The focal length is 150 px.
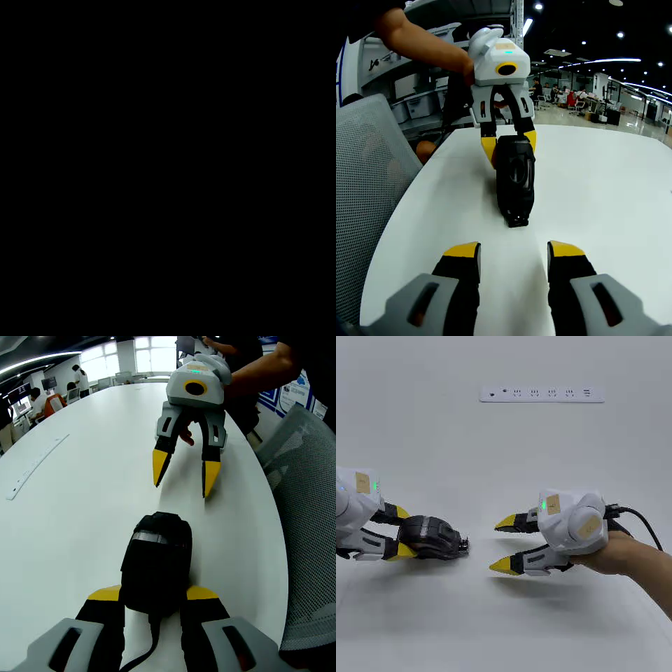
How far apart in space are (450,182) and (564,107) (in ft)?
17.84

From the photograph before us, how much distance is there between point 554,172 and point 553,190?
52mm

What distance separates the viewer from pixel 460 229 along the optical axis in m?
0.17

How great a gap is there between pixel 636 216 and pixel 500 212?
0.21m

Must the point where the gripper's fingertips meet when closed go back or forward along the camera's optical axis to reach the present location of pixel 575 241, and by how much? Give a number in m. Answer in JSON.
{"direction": "forward", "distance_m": 0.019}

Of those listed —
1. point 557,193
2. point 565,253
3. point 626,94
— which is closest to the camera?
point 565,253

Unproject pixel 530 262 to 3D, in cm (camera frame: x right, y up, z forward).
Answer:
(2.6, -9.6, 12.7)

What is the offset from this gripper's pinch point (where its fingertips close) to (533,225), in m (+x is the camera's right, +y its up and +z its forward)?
(0.021, -0.004, 0.047)

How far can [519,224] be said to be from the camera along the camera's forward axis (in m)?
0.17

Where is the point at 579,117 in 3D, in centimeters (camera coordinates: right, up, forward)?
(221.9, 152.5, 384.6)

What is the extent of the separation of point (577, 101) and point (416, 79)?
4.61 metres

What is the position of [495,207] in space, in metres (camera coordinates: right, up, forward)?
(-0.012, -0.054, 0.198)

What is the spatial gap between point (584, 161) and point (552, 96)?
565.9 centimetres

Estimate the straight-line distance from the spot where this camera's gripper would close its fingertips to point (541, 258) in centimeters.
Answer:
3.8

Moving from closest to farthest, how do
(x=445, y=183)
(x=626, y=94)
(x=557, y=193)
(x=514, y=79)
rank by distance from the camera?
(x=514, y=79), (x=557, y=193), (x=445, y=183), (x=626, y=94)

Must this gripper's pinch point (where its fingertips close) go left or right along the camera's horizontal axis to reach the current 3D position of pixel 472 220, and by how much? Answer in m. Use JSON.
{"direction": "left", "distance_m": 0.055}

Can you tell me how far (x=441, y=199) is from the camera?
0.21m

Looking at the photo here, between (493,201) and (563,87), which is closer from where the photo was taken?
(493,201)

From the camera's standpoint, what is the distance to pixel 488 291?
4.00 inches

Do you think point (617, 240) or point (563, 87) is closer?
point (617, 240)

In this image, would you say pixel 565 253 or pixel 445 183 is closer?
pixel 565 253

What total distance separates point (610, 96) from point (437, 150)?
19.981 feet

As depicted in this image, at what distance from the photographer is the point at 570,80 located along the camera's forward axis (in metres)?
4.84

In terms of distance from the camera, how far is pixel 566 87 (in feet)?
16.29

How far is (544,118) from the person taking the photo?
3.51m

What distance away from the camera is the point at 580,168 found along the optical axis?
10.79 inches

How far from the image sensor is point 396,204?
0.22 m
